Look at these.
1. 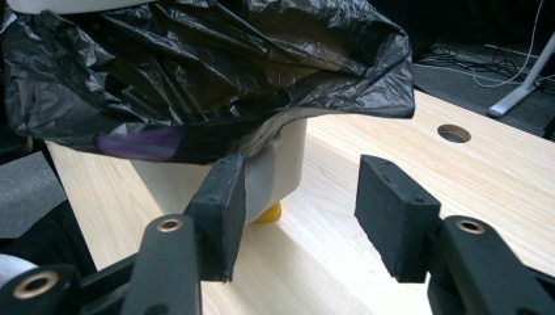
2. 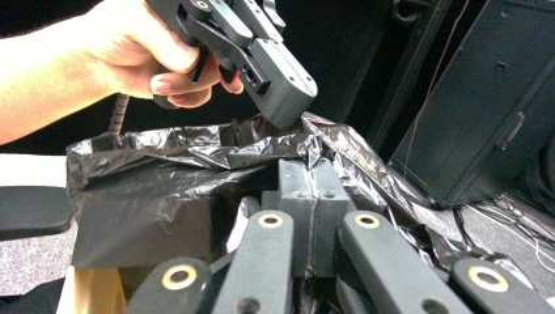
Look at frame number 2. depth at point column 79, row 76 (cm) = 22
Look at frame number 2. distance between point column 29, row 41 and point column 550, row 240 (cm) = 253
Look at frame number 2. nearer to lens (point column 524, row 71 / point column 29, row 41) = point column 29, row 41
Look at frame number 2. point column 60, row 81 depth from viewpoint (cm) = 23
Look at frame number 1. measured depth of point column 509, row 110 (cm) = 157
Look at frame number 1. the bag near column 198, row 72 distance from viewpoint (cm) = 12
